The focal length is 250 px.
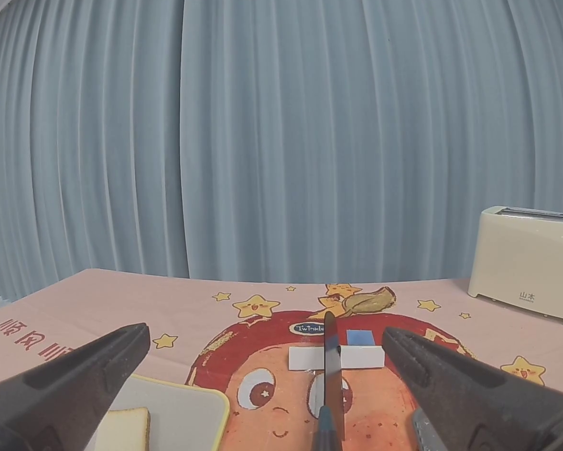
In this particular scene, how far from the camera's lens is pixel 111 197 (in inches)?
43.25

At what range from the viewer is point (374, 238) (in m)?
0.96

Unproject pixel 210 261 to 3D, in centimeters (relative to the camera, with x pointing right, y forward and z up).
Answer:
(-31.6, 107.6, -16.4)

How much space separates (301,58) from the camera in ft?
2.83

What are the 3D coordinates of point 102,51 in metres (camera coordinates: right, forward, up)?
(-0.938, 0.933, 0.911)

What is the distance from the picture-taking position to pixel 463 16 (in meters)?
0.71

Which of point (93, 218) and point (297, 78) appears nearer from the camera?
point (297, 78)

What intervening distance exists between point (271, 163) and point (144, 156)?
59.3 cm

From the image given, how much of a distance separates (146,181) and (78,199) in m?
0.54

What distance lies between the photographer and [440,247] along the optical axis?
37.27 inches

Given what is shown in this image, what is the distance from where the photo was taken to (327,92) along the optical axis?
87.4 cm

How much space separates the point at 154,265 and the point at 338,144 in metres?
1.01

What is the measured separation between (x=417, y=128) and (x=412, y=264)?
0.55 meters

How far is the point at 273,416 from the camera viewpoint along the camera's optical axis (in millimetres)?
216

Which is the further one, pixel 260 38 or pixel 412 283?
pixel 260 38

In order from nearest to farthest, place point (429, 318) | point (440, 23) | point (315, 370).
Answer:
1. point (315, 370)
2. point (429, 318)
3. point (440, 23)

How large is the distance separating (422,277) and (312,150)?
2.289 feet

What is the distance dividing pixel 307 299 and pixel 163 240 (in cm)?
86.0

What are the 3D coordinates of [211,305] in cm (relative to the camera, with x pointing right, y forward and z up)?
(-12.8, 44.2, -15.0)

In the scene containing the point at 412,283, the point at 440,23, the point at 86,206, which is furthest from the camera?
the point at 86,206

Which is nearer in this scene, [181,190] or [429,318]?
[429,318]

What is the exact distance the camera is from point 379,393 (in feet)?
0.77

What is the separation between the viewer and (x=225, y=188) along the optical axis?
1002 millimetres
